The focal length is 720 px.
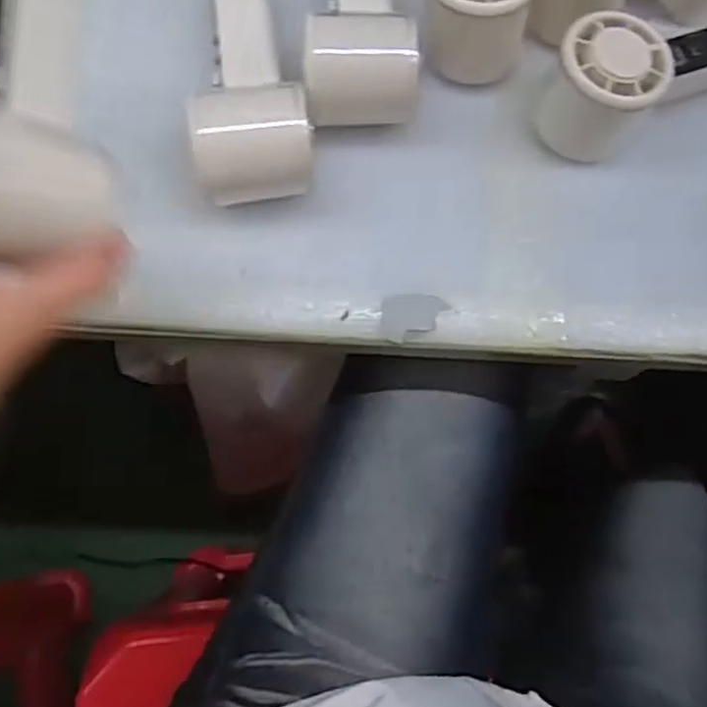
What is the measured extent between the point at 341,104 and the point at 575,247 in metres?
0.148

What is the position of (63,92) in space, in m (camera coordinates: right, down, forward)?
(-0.166, -0.150, 0.408)

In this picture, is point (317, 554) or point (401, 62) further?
point (317, 554)

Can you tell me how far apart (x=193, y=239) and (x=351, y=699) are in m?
0.248

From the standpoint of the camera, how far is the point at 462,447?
428 mm

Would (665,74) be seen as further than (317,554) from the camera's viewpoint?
No

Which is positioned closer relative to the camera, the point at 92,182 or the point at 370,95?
the point at 92,182

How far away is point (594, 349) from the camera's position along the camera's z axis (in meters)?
0.367

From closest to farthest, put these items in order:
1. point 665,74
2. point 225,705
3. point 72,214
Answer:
point 72,214 → point 665,74 → point 225,705

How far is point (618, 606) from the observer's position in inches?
20.67

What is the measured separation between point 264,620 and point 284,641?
0.018 metres

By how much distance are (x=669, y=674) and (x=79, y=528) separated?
0.791 meters

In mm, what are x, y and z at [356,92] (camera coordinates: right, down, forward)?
(2, -135, 361)

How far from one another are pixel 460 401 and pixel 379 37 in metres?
0.211

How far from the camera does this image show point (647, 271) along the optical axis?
38.9 centimetres

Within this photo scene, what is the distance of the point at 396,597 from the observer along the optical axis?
40.7 centimetres

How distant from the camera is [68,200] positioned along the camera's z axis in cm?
26.2

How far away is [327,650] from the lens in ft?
1.295

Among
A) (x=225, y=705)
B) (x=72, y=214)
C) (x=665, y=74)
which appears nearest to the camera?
(x=72, y=214)

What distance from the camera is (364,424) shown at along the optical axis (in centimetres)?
43.9

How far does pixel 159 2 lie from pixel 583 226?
284 millimetres

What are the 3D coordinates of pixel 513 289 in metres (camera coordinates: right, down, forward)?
(0.085, -0.034, 0.376)

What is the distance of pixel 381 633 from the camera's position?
0.402m
